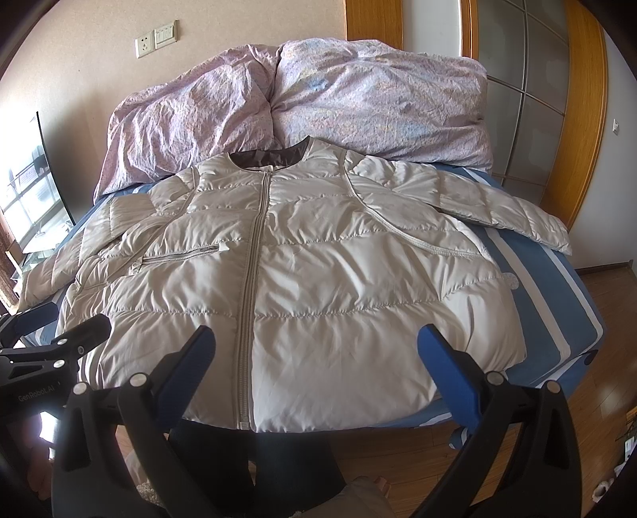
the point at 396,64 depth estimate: 426 mm
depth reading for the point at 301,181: 416 mm
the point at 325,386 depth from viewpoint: 160 mm
